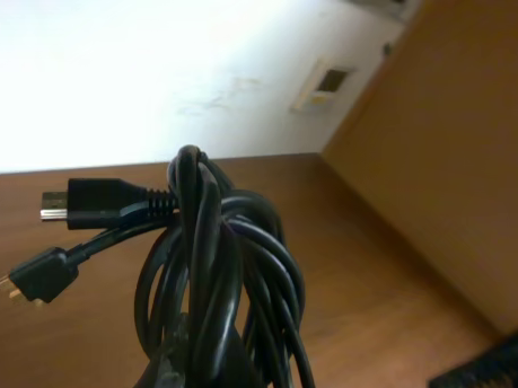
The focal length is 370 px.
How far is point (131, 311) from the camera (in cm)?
47.5
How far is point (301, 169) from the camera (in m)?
0.94
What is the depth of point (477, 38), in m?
0.74
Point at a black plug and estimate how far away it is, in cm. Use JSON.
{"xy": [102, 203], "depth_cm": 14.0}
